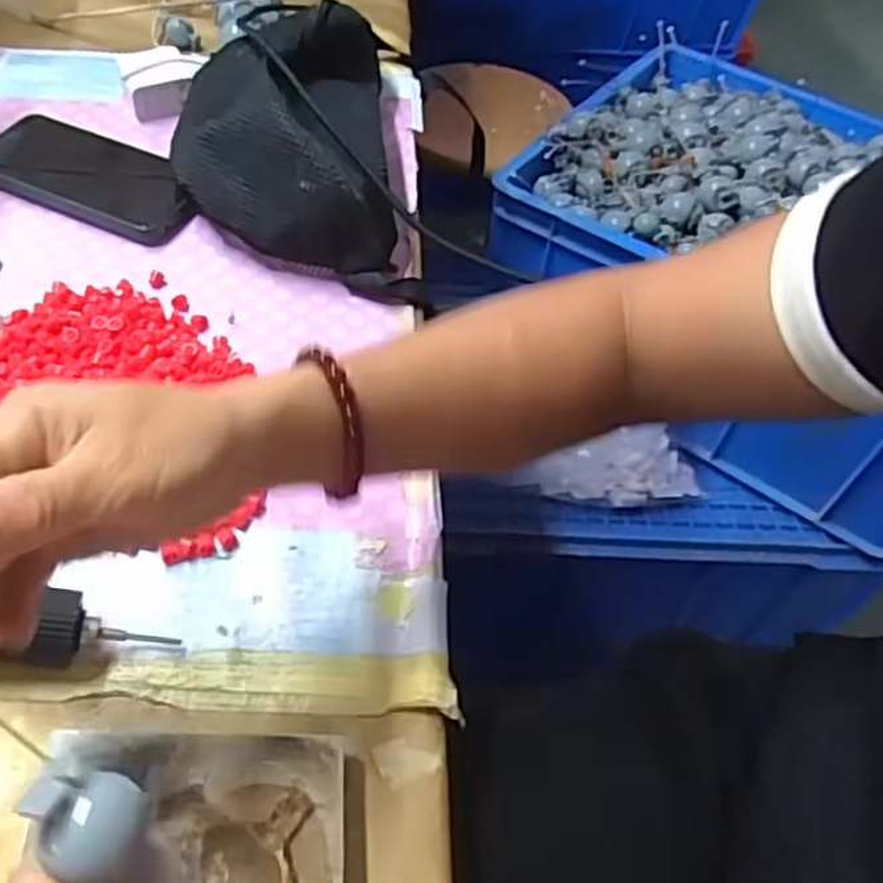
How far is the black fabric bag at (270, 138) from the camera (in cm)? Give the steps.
Endpoints: (328, 1), (329, 275)
Actual size ≈ 18.6 cm
Apparent size = sqrt((329 - 328)^2 + (275 - 1)^2) = 274 px
Focal length ≈ 820 px
Depth = focal length * actual size / apparent size = 820 * 18.6 / 274 = 55.7 cm
